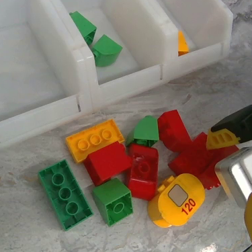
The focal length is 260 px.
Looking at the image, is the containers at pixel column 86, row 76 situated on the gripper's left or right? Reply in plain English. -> To reach the containers at pixel column 86, row 76, the hand has to go left.
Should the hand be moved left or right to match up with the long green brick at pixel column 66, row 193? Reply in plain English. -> With the gripper as reference, the long green brick at pixel column 66, row 193 sits to the left.
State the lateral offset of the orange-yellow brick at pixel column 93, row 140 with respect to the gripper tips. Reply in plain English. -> The lateral move that lines the hand up with the orange-yellow brick at pixel column 93, row 140 is 21 mm left.
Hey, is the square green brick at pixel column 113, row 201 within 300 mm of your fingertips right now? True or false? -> true
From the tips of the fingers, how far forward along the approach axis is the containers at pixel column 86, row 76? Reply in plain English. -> In the gripper's forward direction, the gap from the tips to the containers at pixel column 86, row 76 measures 201 mm.
